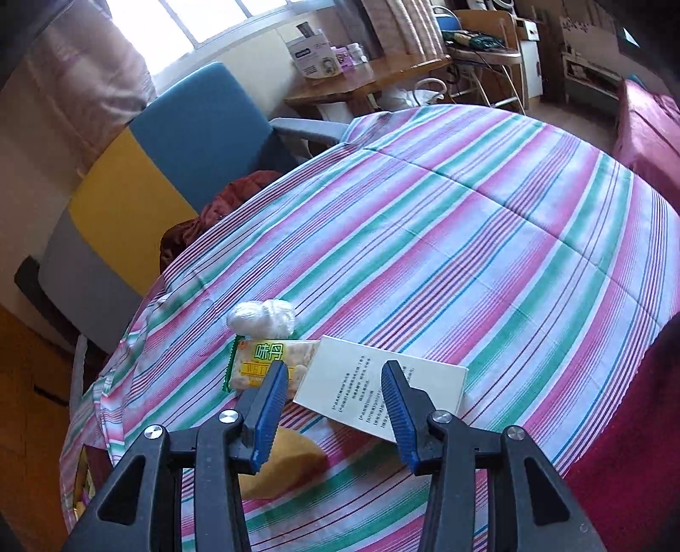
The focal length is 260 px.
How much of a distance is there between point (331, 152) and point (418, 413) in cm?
45.1

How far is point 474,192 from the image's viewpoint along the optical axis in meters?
0.244

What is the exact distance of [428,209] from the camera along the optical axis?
0.257 meters

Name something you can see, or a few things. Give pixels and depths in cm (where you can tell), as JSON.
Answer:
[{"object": "white wad", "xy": [261, 319], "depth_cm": 23.3}, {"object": "white box", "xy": [378, 393]}, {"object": "cluttered wooden desk", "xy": [365, 83], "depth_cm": 56.7}, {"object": "yellow sponge", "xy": [284, 461], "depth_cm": 13.7}, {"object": "snack packet", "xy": [265, 365]}]

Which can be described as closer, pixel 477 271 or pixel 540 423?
pixel 540 423

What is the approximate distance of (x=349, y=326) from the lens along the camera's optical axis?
0.225m

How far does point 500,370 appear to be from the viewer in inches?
5.98

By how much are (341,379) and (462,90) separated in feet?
5.784

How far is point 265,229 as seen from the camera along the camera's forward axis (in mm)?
356

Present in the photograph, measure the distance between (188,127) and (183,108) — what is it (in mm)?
73

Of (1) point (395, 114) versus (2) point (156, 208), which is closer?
(1) point (395, 114)

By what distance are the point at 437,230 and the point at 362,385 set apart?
0.174 meters

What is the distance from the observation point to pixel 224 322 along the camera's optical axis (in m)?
0.293

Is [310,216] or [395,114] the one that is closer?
[310,216]

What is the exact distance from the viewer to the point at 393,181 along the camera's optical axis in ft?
0.998

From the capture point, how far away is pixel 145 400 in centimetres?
28.1

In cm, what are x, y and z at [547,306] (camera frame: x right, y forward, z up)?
(16.8, 15.6, -0.8)

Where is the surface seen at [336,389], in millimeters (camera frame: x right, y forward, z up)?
(1, 146, -54)
